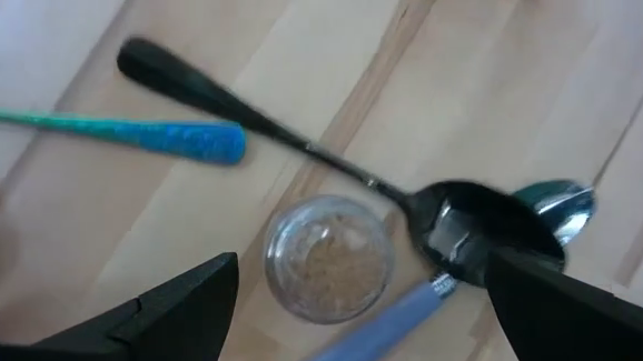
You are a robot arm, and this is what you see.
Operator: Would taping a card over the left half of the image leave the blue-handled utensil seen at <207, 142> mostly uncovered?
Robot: no
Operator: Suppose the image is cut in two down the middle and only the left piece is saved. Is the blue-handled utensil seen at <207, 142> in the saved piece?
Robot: yes
